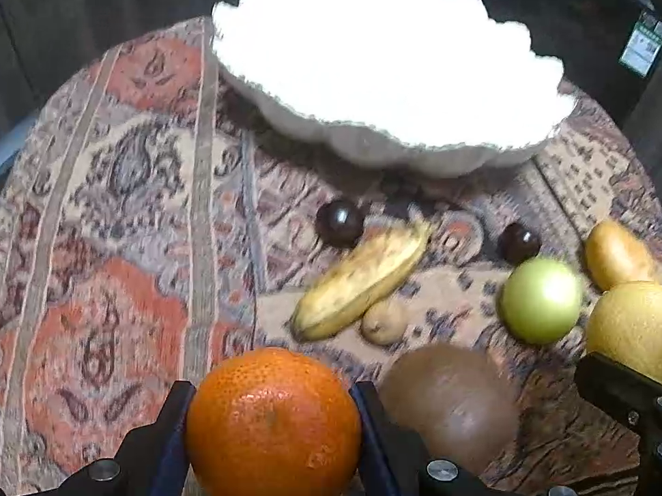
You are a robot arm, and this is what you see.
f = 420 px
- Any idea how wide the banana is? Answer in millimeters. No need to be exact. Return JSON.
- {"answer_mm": 27}
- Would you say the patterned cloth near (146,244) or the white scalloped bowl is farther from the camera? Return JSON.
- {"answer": "white scalloped bowl"}
